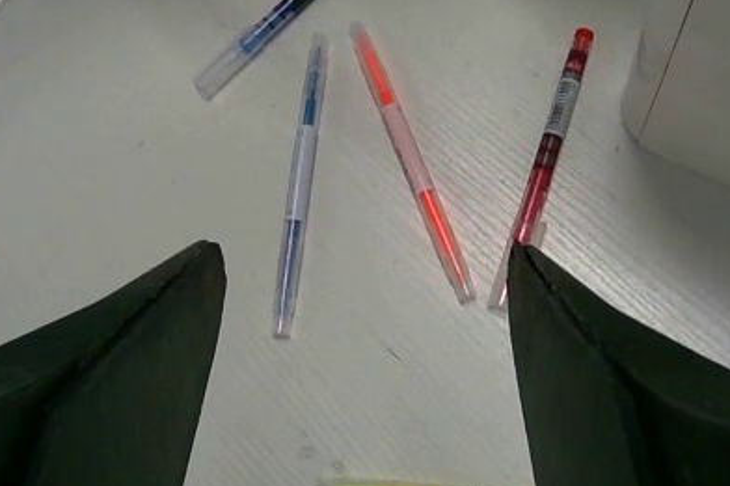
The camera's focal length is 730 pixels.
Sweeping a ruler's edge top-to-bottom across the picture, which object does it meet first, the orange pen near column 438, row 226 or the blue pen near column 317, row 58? the blue pen
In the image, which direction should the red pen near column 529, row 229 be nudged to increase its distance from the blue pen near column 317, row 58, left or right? right
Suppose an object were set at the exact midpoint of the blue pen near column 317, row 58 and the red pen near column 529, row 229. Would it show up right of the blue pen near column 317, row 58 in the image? yes
